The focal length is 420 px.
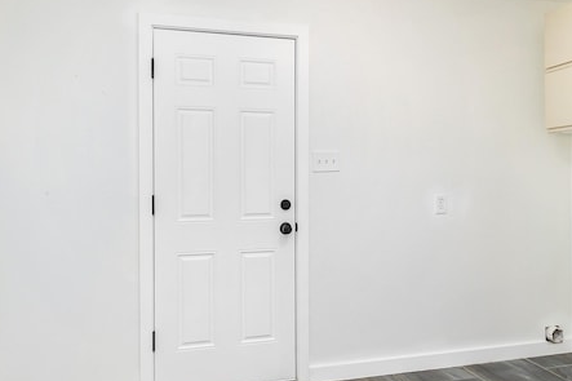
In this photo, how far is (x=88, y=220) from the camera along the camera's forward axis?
2.20 meters

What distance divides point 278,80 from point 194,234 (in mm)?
1024

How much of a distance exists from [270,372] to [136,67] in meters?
1.91

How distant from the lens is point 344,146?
2.60 meters

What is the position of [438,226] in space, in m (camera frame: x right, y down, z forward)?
(1.00, 0.23, 2.81)

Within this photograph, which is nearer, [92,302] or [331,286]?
[92,302]

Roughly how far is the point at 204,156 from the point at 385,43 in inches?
53.3

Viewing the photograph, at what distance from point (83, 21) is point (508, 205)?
2.89 m

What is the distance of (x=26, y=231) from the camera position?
2112mm

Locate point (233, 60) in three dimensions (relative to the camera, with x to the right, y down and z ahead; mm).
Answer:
(-309, -756, 2385)

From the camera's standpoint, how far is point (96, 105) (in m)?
2.19

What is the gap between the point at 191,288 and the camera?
2383 millimetres

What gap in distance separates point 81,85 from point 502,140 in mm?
2681

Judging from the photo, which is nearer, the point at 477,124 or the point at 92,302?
the point at 92,302

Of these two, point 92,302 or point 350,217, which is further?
point 350,217

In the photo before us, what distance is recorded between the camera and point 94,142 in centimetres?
219

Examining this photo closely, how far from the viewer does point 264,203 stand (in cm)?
248

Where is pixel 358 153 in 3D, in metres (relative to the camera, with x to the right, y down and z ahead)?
(0.45, -0.24, 2.63)

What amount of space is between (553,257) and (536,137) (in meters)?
0.85

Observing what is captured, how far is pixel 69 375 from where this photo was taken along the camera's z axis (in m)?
2.19

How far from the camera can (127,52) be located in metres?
2.22
